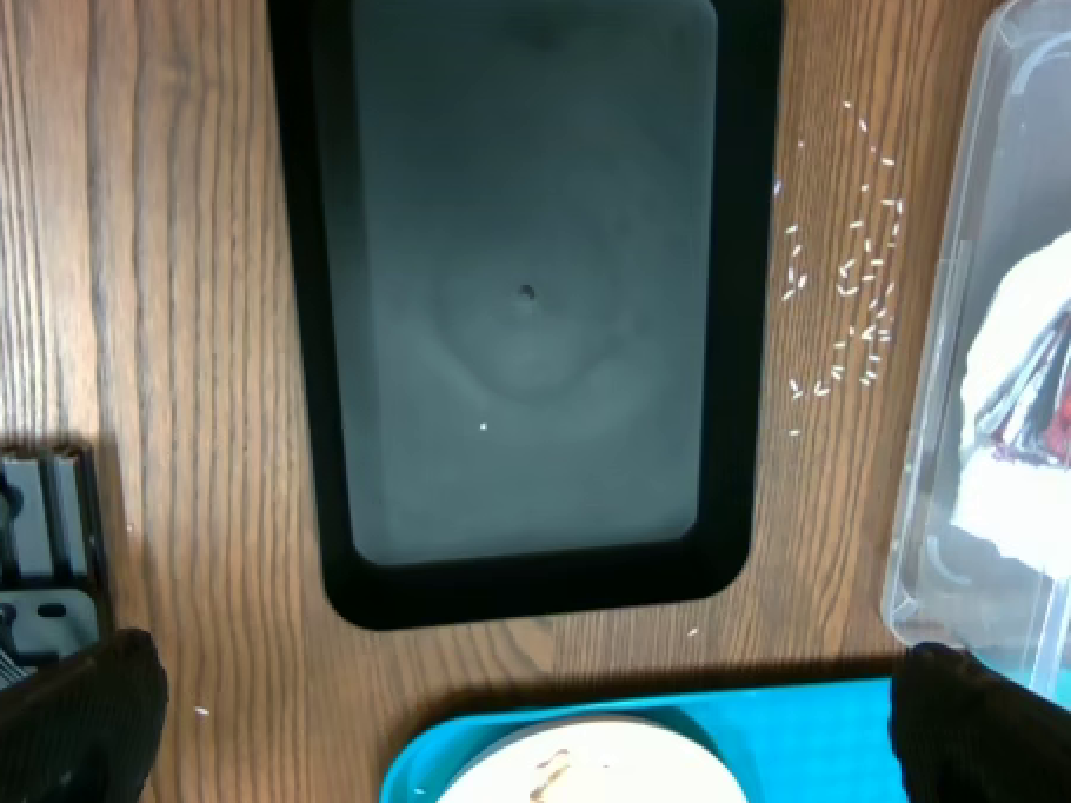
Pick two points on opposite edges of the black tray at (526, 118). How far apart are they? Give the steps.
Physical span ≈ 20.7 cm
Edge pixels: (297, 302), (763, 302)
Span in pixels = 763 − 297 = 466 px
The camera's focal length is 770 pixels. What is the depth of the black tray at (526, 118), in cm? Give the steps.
Distance from the camera = focal length × physical span / span in pixels = 770 × 20.7 / 466 = 34.2 cm
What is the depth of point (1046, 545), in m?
0.381
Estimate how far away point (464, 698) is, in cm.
38.3
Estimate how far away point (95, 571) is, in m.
0.326
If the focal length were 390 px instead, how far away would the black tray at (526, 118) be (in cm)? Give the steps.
Distance from the camera = focal length × physical span / span in pixels = 390 × 20.7 / 466 = 17.3 cm
